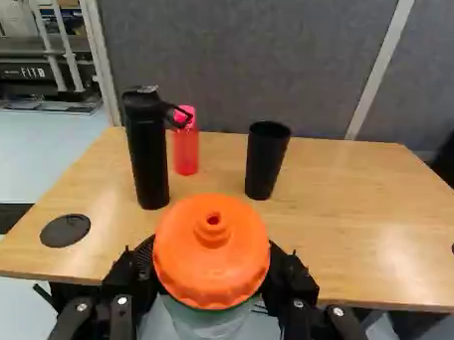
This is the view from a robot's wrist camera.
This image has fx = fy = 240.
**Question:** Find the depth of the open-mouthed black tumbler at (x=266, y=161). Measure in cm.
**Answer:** 50.2 cm

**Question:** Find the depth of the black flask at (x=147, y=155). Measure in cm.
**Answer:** 45.4 cm

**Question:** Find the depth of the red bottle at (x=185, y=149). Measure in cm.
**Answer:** 61.1 cm

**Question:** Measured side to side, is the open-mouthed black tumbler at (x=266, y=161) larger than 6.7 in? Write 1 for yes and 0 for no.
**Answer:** 0

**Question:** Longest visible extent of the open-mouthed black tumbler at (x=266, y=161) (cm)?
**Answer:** 17.8 cm

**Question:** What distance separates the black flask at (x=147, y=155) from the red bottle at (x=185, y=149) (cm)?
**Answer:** 17.3 cm

